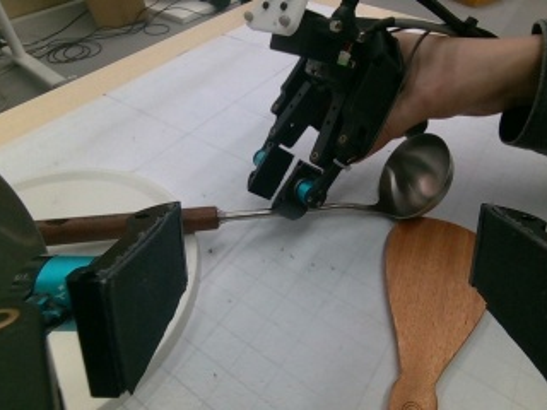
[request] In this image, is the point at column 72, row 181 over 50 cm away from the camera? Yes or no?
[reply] no
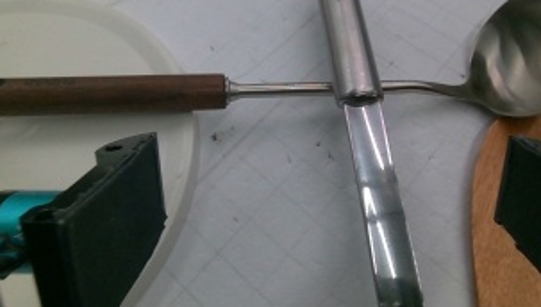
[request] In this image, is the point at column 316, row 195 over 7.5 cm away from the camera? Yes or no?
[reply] yes
